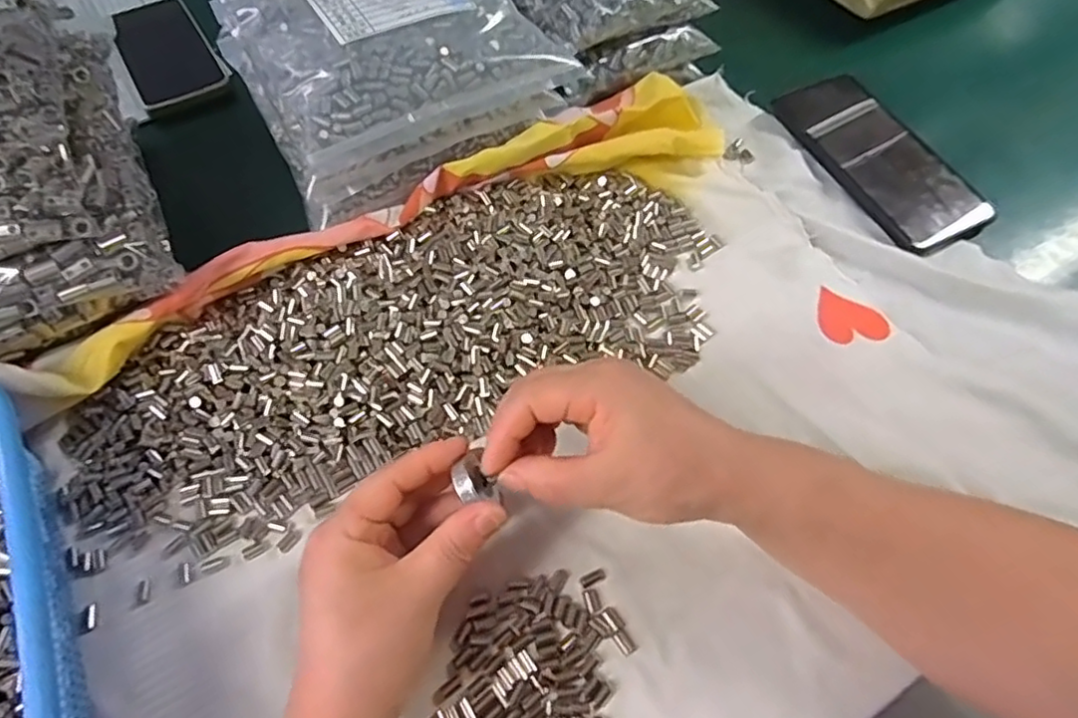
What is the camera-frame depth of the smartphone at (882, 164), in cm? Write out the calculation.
Edges: (796, 89), (958, 239)
Physical span across the line of sight ≈ 16.5 cm
Span in pixels = sqrt((958 - 796)^2 + (239 - 89)^2) = 221 px
Focal length ≈ 620 px
Depth = focal length * physical span / span in pixels = 620 * 16.5 / 221 = 46.3 cm
